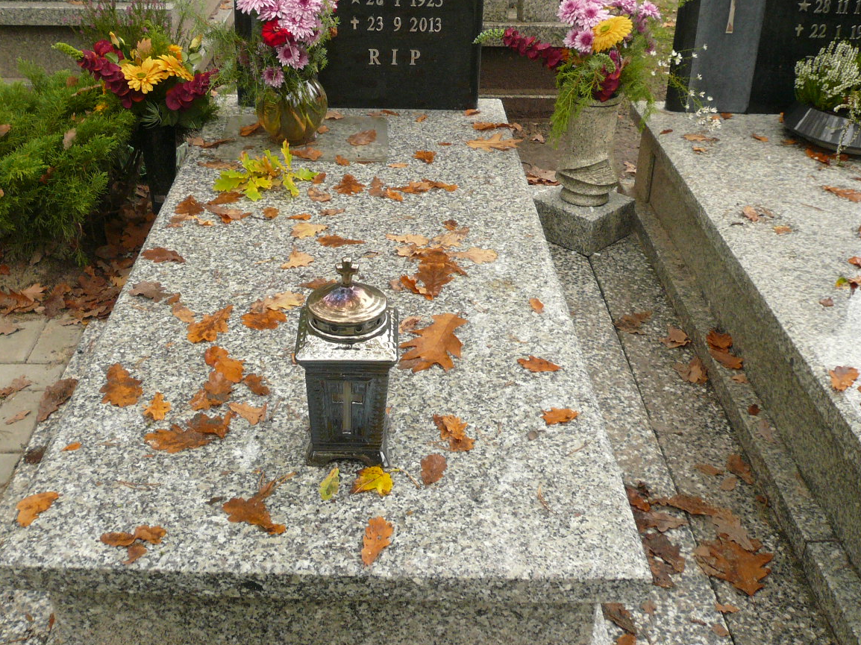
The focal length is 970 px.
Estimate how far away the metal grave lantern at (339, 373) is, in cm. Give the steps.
Edges: (346, 259), (346, 458)
Physical span ≈ 30.0 cm
Span in the image = 458 − 259 = 199 px
Distance = focal length × physical span / span in the image = 970 × 30.0 / 199 = 146.2 cm
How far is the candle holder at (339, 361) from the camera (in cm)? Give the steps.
Edges: (346, 259), (346, 458)
Physical span ≈ 30.1 cm
Span in the image = 458 − 259 = 199 px
Distance = focal length × physical span / span in the image = 970 × 30.1 / 199 = 146.7 cm
